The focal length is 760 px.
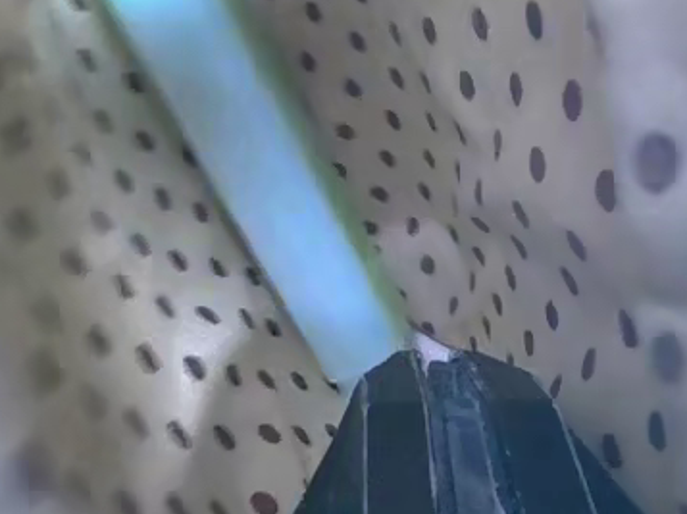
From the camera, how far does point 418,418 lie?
0.073 metres

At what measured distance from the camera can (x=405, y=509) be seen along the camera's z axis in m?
0.063

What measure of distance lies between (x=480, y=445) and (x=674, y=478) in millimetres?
17

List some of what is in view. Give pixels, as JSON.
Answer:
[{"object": "green marker", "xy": [245, 116]}]

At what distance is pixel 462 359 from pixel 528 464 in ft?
0.059

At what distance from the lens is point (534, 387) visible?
0.257ft

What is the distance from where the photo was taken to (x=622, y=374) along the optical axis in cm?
7.2

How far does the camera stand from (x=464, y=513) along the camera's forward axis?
6.3 cm

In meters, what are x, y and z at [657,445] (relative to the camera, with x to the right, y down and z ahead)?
(0.029, 0.017, 0.068)

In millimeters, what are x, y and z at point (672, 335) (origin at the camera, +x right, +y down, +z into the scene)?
(28, 7, 64)

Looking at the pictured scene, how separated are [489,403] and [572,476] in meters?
0.012

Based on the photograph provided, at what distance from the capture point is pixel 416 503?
0.209 feet

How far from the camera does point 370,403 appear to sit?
7.7cm

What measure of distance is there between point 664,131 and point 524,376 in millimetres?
30

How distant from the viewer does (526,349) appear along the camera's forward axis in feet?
0.308
